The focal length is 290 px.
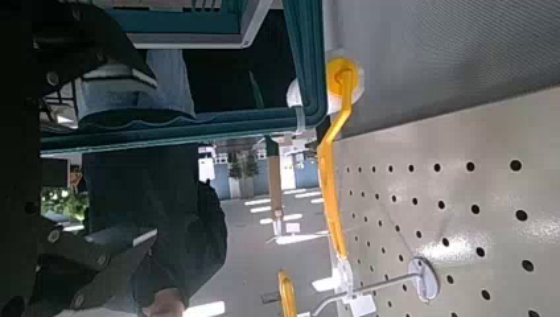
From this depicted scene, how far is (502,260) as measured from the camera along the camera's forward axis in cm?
17.6

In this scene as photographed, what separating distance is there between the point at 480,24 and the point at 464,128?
0.276 feet

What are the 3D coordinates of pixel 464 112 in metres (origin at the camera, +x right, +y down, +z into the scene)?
(0.123, -0.033, 0.192)

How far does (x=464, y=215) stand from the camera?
20.0 cm

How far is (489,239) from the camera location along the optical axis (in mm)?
183

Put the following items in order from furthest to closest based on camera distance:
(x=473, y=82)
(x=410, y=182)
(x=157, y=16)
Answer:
1. (x=157, y=16)
2. (x=410, y=182)
3. (x=473, y=82)

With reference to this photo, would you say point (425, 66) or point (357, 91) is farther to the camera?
point (425, 66)

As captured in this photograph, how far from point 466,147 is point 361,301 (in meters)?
0.140

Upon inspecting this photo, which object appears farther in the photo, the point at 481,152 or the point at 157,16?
the point at 157,16

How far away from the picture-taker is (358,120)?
396 mm

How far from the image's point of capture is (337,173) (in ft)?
1.281

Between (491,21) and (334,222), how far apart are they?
18.3cm

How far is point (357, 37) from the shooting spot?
0.377 metres

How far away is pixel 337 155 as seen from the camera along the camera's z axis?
38.5 centimetres

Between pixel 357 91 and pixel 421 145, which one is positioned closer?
pixel 357 91

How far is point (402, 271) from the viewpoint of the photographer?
0.275 meters

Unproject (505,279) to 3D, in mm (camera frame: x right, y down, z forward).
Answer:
(138, 73, 175)

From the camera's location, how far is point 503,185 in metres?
0.171

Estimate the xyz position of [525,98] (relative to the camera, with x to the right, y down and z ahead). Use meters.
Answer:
(0.133, -0.035, 0.155)

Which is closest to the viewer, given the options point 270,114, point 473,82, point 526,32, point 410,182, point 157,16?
point 270,114

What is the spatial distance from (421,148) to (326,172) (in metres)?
0.082

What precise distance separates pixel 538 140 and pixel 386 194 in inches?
5.75

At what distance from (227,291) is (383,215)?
11.901 ft
